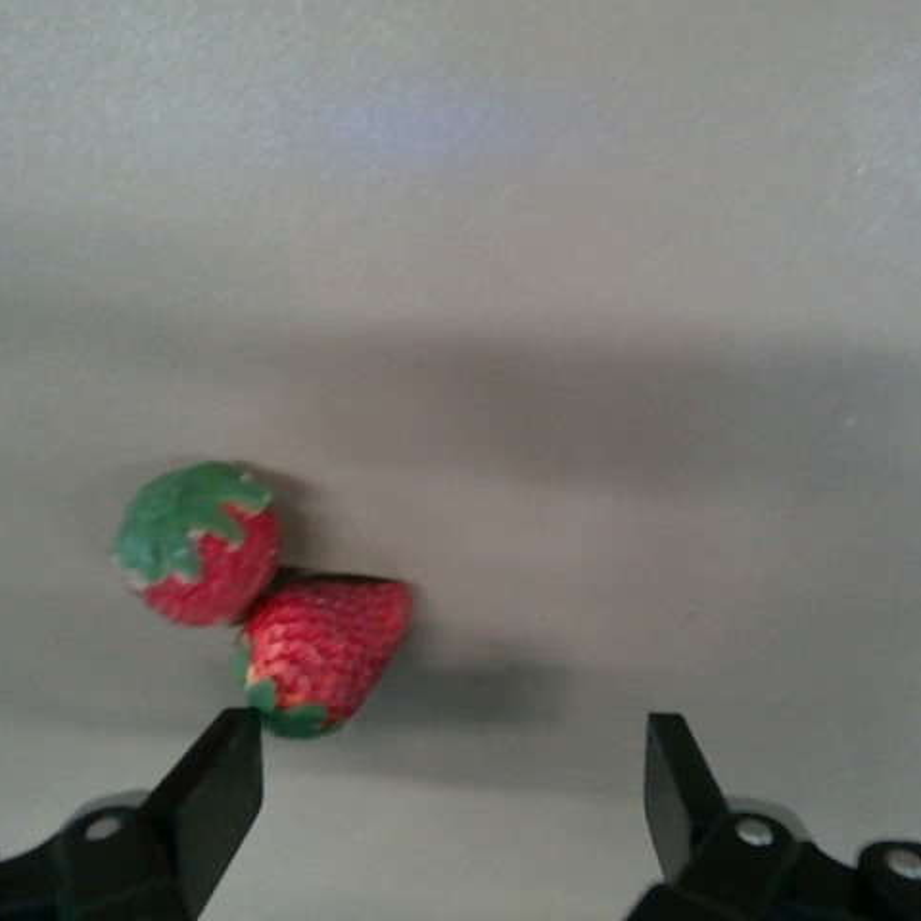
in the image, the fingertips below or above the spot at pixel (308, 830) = above
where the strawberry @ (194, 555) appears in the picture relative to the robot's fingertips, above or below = above
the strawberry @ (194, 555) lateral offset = left 5 centimeters
